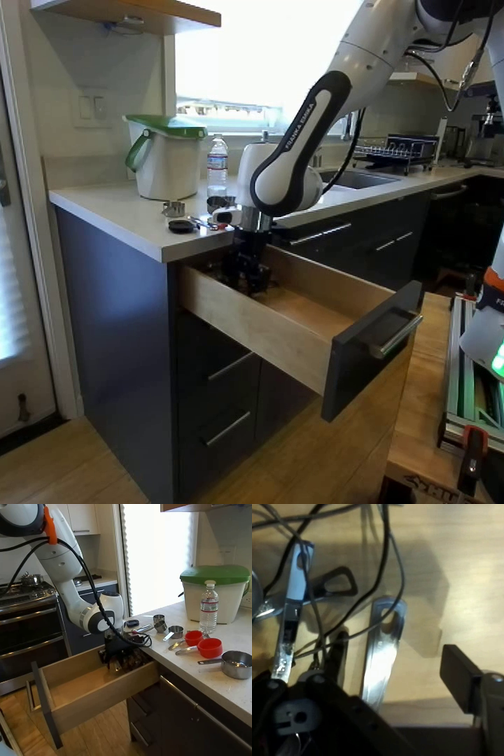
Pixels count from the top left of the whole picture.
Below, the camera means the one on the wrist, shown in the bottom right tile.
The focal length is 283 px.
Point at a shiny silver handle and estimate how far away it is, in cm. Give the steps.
Location: (381, 648)
Endpoints: (366, 650), (396, 655)
Span in pixels = √((396 - 366)² + (655 - 650)²) = 30 px
Actual span ≈ 2.0 cm
Distance = focal length × actual span / span in pixels = 283 × 2.0 / 30 = 18.9 cm
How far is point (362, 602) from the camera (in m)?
0.164
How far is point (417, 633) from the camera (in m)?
0.173
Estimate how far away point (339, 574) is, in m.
0.156
